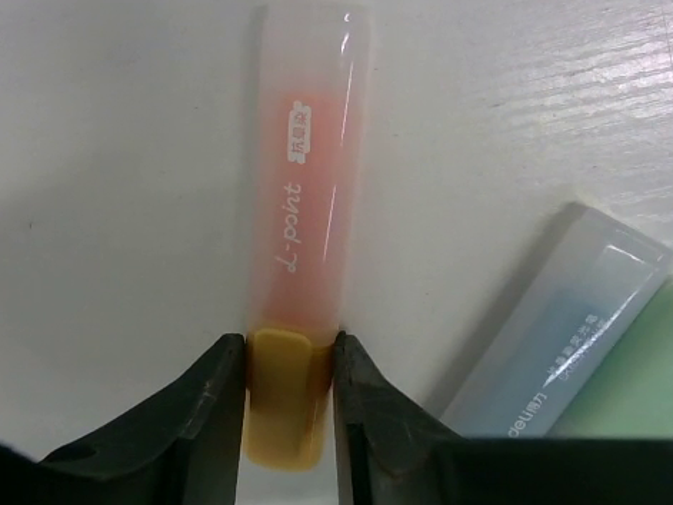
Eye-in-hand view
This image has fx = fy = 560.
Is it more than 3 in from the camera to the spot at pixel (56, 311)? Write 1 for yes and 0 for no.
1
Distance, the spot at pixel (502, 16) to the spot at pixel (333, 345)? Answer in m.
0.084
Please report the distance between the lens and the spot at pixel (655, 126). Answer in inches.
4.9
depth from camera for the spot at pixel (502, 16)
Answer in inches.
4.8
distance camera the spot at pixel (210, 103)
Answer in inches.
5.3
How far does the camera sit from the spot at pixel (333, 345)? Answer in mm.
141
